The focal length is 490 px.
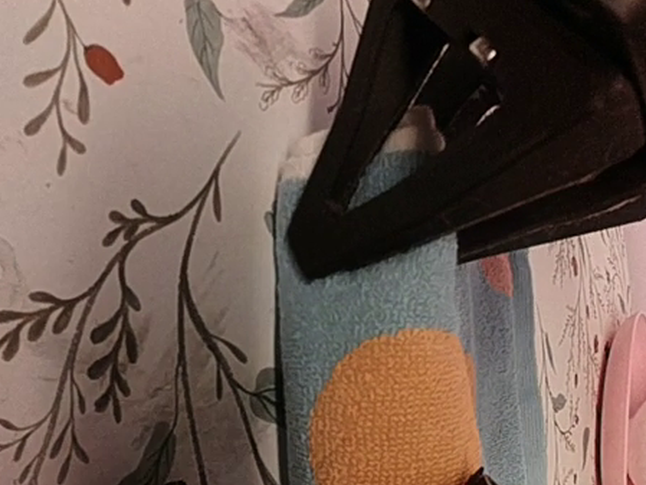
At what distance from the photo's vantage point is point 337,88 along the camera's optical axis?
0.159 m

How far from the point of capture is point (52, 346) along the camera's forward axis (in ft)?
0.276

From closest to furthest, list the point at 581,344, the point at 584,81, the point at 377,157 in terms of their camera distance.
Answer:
the point at 584,81 → the point at 377,157 → the point at 581,344

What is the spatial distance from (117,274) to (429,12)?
0.084m

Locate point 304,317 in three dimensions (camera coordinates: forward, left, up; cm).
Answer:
(11.5, 0.4, -1.8)

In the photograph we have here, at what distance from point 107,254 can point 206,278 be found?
2.5 centimetres

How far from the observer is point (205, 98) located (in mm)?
120

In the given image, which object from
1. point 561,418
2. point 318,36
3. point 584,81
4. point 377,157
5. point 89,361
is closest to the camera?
point 584,81

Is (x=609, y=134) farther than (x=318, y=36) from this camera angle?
No

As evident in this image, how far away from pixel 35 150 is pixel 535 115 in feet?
0.309

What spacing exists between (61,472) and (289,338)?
6.2 cm

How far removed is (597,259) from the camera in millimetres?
374

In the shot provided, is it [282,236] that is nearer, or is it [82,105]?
[82,105]

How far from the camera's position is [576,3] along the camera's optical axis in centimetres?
6.1

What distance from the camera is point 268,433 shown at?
11.7 cm

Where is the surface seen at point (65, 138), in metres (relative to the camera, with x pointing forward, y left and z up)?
(0.092, 0.054, 0.022)

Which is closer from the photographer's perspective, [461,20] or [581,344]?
[461,20]

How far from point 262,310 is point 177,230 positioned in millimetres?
30

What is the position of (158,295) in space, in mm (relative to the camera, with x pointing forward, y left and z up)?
(103, 36, -12)

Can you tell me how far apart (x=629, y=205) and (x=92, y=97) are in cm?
12.0

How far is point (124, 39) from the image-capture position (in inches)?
4.14

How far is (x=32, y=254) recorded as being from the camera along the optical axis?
0.084 metres

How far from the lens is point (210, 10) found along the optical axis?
0.125m
